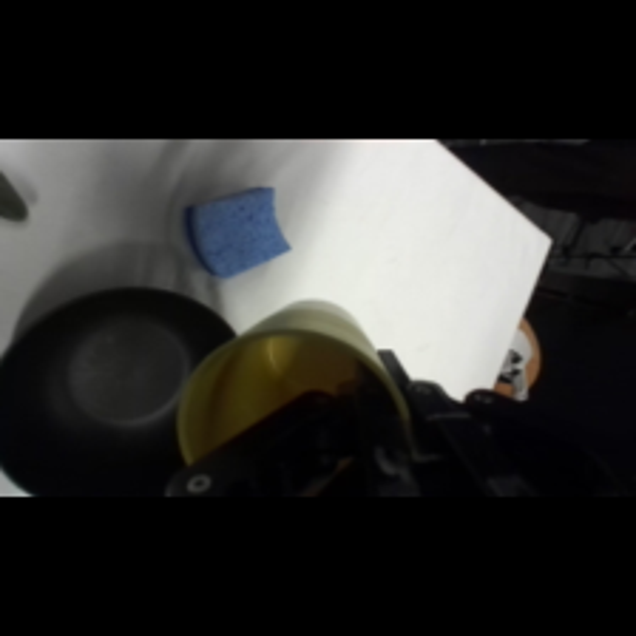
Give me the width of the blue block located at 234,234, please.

72 millimetres

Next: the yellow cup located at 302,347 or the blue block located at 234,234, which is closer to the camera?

the yellow cup

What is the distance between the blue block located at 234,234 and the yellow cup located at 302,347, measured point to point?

138 millimetres

